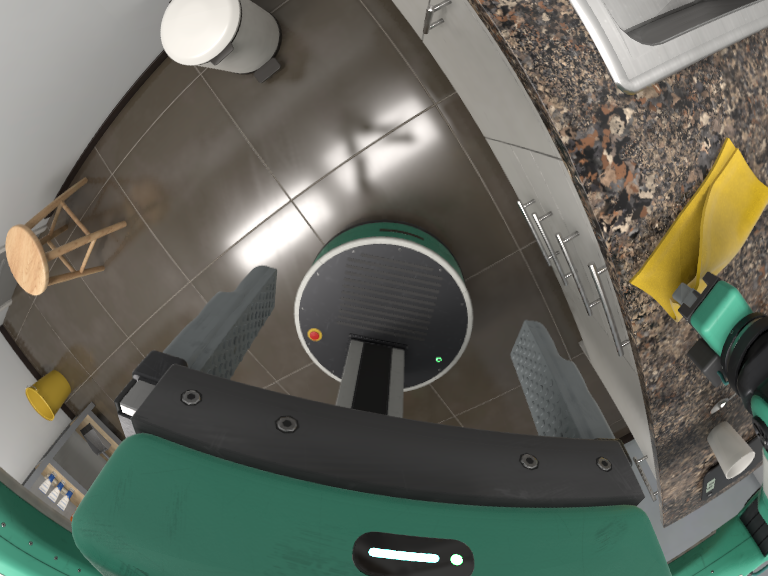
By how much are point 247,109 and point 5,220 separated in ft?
3.86

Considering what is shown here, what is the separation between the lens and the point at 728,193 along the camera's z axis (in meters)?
0.33

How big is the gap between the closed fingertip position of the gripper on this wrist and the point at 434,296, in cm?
98.1

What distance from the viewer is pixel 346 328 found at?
3.947 feet

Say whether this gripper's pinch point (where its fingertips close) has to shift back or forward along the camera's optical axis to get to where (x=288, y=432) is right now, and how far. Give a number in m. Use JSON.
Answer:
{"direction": "back", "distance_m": 0.098}

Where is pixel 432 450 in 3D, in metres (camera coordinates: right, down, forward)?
(0.010, 0.032, 0.070)

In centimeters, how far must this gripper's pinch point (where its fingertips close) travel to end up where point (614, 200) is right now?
33.5

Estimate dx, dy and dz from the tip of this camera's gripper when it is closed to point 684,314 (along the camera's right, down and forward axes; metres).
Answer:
(0.248, 0.011, 0.085)

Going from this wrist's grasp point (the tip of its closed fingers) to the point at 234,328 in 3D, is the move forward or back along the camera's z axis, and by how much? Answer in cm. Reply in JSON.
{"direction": "back", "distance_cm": 4.8}

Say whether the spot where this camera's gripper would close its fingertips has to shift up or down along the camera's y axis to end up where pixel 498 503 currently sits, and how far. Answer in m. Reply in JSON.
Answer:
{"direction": "down", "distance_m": 0.029}

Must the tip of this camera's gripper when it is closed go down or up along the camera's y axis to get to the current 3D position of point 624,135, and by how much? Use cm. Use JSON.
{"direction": "up", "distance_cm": 17.6}

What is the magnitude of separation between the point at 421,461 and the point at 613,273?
440mm

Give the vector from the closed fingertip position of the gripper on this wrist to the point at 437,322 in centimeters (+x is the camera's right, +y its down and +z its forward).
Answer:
(16.1, 9.7, 101.0)

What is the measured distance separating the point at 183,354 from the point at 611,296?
70.2 centimetres

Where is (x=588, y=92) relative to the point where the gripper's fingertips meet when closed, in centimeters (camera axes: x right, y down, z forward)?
(20.3, -21.2, 14.9)

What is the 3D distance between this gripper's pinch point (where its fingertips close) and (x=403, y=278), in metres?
0.95

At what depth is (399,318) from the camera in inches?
46.28

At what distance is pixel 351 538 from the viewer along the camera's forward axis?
0.05m

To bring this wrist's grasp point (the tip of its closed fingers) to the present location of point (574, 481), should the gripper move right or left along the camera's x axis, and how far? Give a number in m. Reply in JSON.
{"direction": "right", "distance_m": 0.033}

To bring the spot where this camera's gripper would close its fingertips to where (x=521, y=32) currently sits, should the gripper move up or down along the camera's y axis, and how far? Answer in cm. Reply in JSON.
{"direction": "up", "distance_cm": 26.2}
